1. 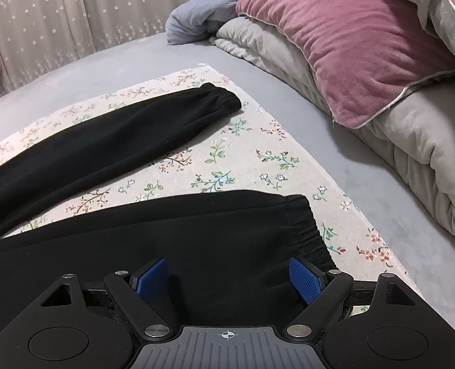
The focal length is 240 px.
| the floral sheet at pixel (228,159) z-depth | 11 inches |
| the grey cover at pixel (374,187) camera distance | 9 inches |
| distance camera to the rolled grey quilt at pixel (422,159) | 7 inches |
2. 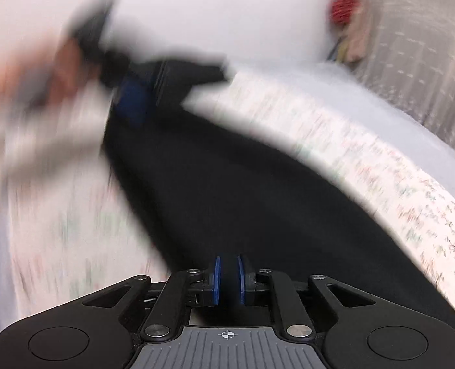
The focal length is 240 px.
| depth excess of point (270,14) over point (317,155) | 45 inches |
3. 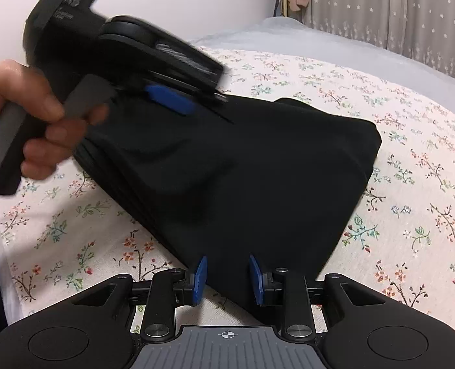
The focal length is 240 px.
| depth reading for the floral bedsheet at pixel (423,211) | 7 inches |
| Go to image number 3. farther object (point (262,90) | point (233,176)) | Point (262,90) |
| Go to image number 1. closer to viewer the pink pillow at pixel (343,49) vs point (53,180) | The pink pillow at pixel (343,49) |
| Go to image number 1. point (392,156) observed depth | 10 inches |
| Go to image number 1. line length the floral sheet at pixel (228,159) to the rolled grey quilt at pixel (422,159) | 8 inches |
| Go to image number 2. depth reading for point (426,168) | 19 inches |
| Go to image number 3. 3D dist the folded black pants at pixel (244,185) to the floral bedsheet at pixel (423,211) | 8 inches |
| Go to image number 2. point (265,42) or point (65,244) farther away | Point (265,42) |
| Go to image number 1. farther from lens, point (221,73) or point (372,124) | Point (221,73) |
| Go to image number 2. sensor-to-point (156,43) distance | 49 inches |
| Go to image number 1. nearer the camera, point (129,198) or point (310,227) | Point (310,227) |
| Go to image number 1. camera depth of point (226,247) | 7 inches |
